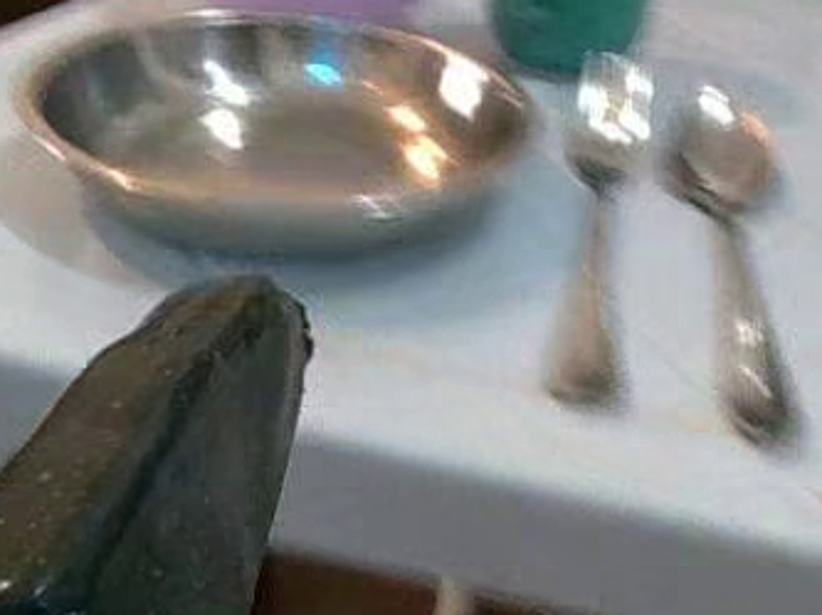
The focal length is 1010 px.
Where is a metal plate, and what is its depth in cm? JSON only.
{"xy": [280, 119], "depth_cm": 35.8}
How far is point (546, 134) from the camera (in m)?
0.393
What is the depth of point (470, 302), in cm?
28.4
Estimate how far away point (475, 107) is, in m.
0.362
